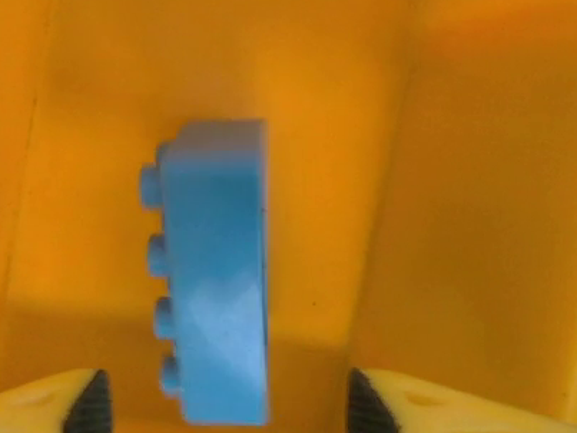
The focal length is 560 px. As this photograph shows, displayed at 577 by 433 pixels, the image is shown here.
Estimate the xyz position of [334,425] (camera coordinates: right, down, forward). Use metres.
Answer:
(0.013, 0.063, 0.175)

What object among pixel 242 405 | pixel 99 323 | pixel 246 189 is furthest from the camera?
pixel 99 323

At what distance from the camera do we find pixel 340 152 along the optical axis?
16.0 cm

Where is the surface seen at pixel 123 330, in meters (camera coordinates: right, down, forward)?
(-0.045, 0.031, 0.151)

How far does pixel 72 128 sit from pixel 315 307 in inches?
3.32

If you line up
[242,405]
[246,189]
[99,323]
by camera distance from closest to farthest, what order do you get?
1. [246,189]
2. [242,405]
3. [99,323]

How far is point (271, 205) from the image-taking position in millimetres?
157

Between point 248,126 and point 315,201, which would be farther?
point 315,201

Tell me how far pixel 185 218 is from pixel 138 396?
0.076m

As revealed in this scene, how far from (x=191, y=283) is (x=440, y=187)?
0.068 m

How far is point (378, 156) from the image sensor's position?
163mm

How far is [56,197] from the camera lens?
13.9 cm

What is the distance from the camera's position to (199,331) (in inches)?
4.56

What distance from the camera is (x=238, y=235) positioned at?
10.6 centimetres

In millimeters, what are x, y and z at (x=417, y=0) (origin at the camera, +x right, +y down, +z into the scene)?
(35, -60, 157)

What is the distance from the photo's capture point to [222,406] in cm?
12.4

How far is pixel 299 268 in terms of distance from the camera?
16.3 centimetres

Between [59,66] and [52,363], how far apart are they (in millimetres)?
78

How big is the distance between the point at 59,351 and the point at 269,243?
64 mm

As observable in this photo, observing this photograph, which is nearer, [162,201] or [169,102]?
[162,201]

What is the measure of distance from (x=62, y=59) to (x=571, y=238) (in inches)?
4.61

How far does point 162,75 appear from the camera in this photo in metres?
0.141
